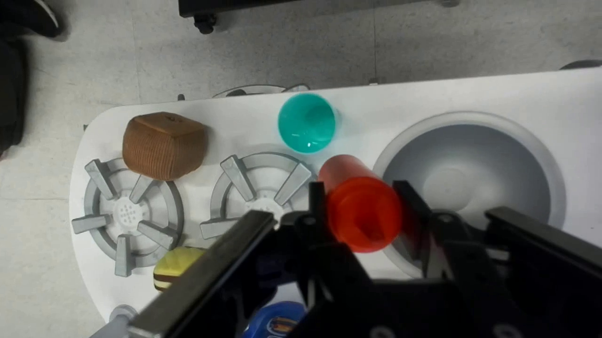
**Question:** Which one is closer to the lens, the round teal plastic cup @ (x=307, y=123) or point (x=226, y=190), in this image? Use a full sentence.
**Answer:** Comparing the round teal plastic cup @ (x=307, y=123) and point (x=226, y=190), the smaller distance from the camera belongs to the round teal plastic cup @ (x=307, y=123).

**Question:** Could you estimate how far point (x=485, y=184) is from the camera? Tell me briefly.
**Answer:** Looking through the camera, point (x=485, y=184) is about 31.8cm away.

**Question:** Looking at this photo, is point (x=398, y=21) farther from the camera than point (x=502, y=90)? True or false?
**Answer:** True

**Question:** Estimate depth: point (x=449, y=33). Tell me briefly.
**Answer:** The distance between the lens and point (x=449, y=33) is 68.1cm.

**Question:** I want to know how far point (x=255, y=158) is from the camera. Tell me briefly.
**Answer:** The z-distance from the camera to point (x=255, y=158) is 35.0cm.

